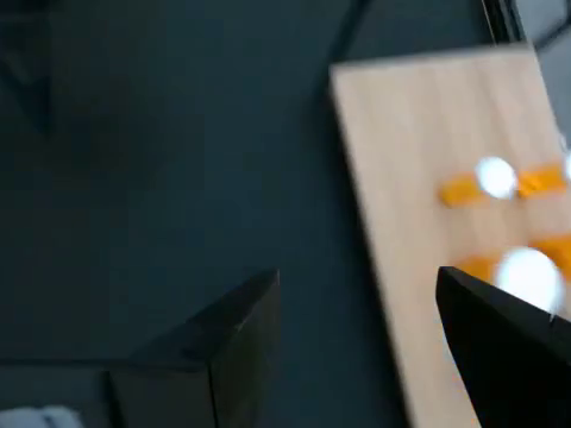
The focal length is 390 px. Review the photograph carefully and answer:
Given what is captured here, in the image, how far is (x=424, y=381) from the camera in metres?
0.281

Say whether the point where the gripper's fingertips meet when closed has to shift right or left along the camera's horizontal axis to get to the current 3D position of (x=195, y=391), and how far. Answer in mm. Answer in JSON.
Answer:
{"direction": "left", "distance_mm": 33}

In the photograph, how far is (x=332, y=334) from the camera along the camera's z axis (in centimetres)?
32.1

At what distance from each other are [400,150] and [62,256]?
27.4cm

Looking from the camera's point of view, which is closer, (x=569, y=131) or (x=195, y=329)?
(x=195, y=329)

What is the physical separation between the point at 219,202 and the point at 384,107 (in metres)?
0.156

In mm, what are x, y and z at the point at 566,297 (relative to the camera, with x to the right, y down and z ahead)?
(237, 71, 301)

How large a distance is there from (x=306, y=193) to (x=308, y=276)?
0.072m

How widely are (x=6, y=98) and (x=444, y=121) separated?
35.0 cm

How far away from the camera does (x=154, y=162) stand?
325mm

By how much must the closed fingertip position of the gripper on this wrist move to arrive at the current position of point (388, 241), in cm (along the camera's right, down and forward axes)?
(5.9, 0.3, 18.5)

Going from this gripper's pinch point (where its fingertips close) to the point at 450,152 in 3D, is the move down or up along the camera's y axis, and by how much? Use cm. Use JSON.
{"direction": "up", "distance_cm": 7.0}

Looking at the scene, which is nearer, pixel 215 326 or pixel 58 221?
pixel 215 326

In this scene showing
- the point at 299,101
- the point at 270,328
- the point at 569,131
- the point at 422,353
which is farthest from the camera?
the point at 569,131

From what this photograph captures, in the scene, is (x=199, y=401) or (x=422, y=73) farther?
(x=422, y=73)

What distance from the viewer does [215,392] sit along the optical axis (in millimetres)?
61

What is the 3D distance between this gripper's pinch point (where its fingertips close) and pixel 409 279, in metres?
0.200

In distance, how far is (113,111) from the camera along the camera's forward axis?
0.327m

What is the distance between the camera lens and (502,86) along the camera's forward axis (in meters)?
0.321

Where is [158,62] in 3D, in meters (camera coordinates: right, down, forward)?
(-0.106, -0.129, 0.337)

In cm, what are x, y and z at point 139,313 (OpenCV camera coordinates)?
(-11.2, 7.7, 30.8)

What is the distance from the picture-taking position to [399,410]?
31.8 centimetres

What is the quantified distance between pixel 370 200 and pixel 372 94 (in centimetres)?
8.7

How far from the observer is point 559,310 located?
0.980 ft

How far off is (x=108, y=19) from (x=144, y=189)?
0.489ft

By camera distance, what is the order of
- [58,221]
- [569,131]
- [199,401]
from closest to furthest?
[199,401] < [58,221] < [569,131]

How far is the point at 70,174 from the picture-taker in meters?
0.317
